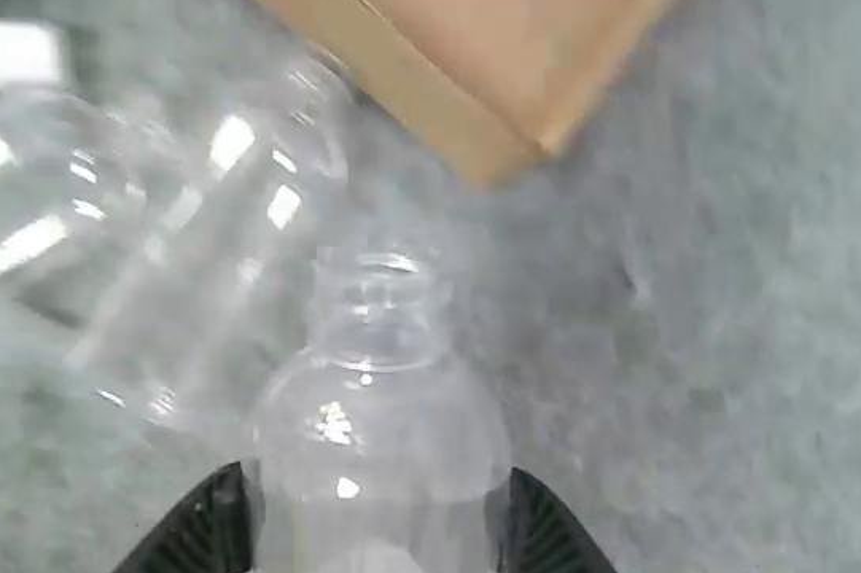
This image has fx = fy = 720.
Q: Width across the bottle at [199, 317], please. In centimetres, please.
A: 4.8
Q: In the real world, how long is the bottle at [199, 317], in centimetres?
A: 12.0
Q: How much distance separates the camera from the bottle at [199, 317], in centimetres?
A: 22.2
